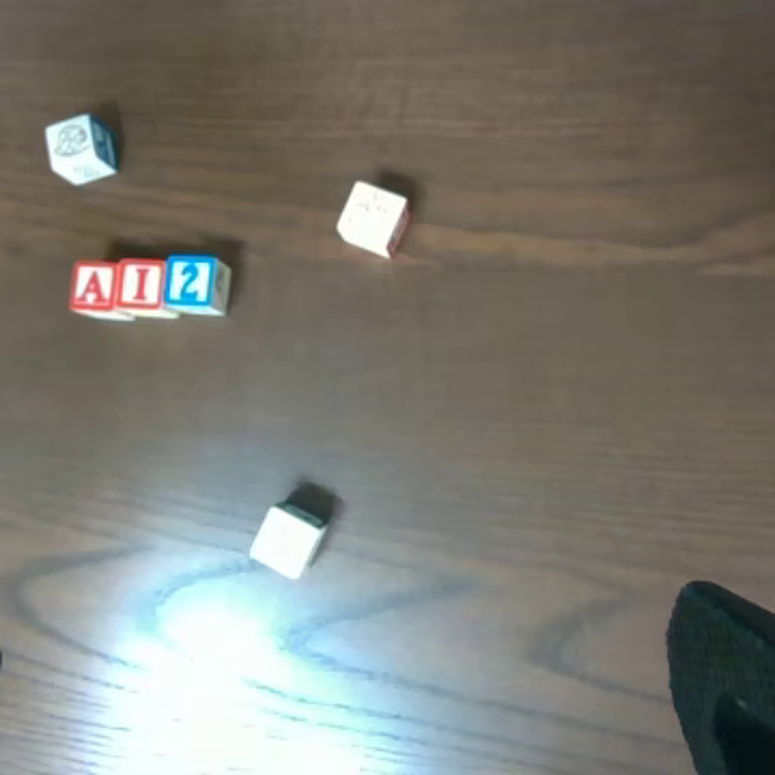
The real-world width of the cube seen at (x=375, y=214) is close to 0.036 metres.
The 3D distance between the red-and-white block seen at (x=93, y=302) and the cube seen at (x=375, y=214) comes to 0.175 metres.
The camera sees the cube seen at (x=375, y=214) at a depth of 0.386 metres.
